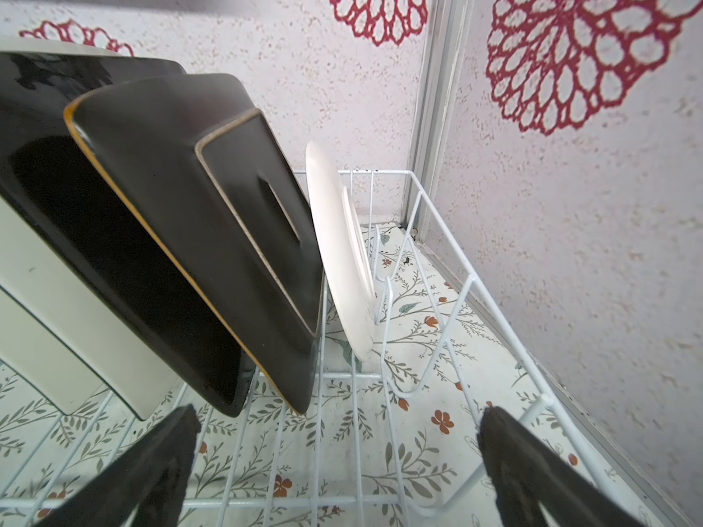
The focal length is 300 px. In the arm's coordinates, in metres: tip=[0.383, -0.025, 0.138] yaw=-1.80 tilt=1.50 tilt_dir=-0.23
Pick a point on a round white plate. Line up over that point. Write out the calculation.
Round white plate: pixel (342, 255)
Where the gripper would land: below the image
Error right in the image: about 0.003 m
Error up in the image: about 0.105 m
Image right, in the arm's axes = (cos(yaw), sin(yaw)) = (cos(-1.80), sin(-1.80)) = (-0.227, -0.974)
Image up, in the arm's axes = (-sin(yaw), cos(yaw)) = (0.974, -0.227)
Move = error right * image right + error up * image up = 0.003 * (-0.227, -0.974) + 0.105 * (0.974, -0.227) = (0.102, -0.027) m
New position = tip + move = (0.383, -0.025) + (0.102, -0.027) = (0.485, -0.052) m
Length of the move = sqrt(0.102^2 + (-0.027)^2) = 0.106 m
Already lined up (within 0.02 m)? 0.106 >= 0.02, so no
